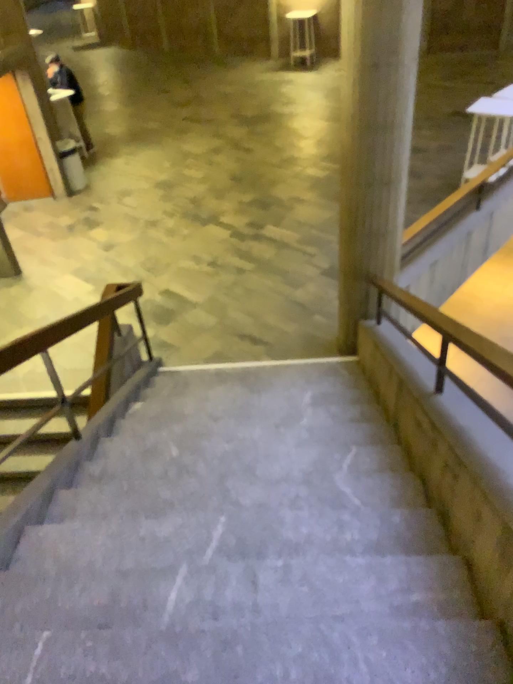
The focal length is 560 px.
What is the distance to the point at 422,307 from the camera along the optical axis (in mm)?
3031

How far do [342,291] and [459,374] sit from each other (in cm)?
244

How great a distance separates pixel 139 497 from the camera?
293 centimetres

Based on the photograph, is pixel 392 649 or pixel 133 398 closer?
pixel 392 649

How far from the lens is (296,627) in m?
1.92

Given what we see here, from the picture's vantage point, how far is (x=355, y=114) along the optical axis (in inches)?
160

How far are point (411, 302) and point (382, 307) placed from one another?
138cm

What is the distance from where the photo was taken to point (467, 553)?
2.10 meters

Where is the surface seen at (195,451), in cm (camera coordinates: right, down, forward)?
(-37, 72, 345)

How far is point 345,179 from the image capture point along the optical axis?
4.43m

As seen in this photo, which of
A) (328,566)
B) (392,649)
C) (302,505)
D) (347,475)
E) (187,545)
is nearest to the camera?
(392,649)

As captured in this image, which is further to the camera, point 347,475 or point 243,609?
point 347,475

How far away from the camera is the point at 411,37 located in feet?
12.2

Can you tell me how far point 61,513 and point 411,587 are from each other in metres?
1.71

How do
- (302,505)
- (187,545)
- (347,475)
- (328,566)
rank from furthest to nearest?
(347,475), (302,505), (187,545), (328,566)

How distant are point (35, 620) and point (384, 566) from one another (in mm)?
1320

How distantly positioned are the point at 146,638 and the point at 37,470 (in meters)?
1.39

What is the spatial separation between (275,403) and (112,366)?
4.92 feet

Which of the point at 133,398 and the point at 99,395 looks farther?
the point at 133,398

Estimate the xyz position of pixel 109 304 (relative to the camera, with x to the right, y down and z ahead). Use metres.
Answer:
(-0.99, -0.20, 3.81)

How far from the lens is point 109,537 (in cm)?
256

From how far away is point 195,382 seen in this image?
4.90m

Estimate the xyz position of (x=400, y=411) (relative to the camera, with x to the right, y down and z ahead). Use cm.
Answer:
(84, 44, 326)
